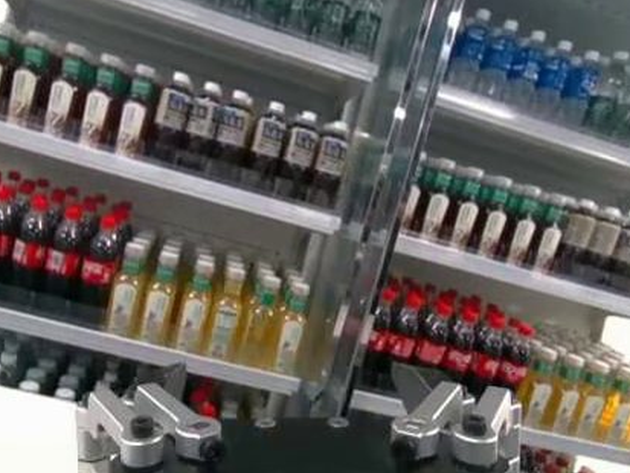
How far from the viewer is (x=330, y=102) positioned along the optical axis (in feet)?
4.398

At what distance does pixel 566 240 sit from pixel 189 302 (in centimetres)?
90.5

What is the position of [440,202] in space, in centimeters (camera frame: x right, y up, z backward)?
(27.9, 7.7, -118.1)

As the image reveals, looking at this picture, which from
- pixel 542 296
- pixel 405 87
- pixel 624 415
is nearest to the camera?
pixel 405 87

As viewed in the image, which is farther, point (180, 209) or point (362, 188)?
point (180, 209)

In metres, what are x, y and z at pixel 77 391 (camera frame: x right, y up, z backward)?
(-0.519, -0.337, -1.036)

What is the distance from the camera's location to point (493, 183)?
123.3cm

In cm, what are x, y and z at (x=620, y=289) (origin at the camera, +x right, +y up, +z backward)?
(74.8, -13.1, -132.2)

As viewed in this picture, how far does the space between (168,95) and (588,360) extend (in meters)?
1.165

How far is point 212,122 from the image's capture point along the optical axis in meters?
1.055

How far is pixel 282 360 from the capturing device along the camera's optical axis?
1.079m

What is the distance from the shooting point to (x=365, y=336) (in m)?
1.005

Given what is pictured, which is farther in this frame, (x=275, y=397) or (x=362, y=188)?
(x=275, y=397)

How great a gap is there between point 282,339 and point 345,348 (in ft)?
0.485

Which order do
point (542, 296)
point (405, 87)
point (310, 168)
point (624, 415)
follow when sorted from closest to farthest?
point (405, 87), point (310, 168), point (624, 415), point (542, 296)

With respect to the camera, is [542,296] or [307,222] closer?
[307,222]

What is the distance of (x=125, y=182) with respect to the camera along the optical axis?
4.192 feet

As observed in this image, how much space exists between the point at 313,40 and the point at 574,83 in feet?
2.175

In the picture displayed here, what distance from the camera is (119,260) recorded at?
1.016 meters

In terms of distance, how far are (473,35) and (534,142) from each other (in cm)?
31.3

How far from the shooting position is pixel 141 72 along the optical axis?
1.022 m

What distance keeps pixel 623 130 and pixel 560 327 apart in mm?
618

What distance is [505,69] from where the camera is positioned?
49.43 inches
